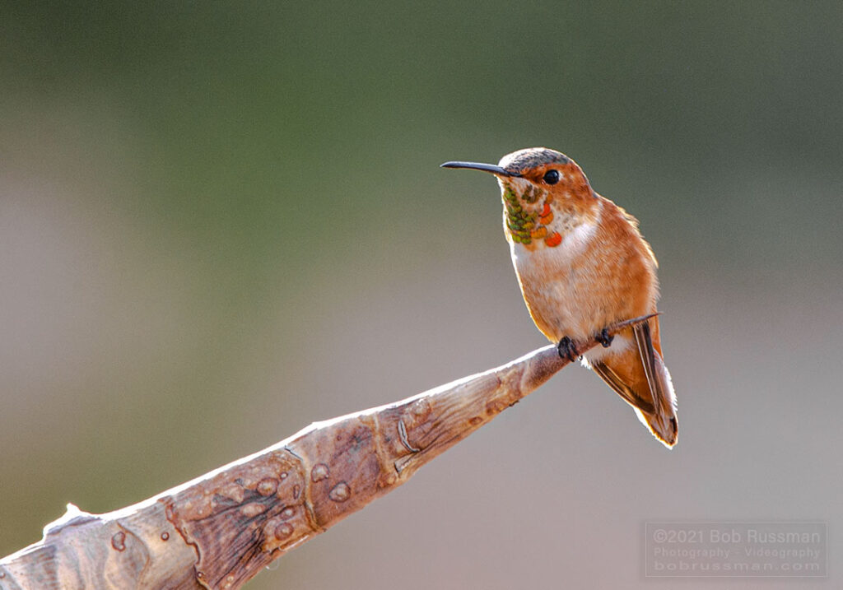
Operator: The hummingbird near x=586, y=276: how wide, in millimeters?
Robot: 29 mm.
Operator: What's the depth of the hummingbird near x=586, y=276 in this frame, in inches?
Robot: 10.5 in.
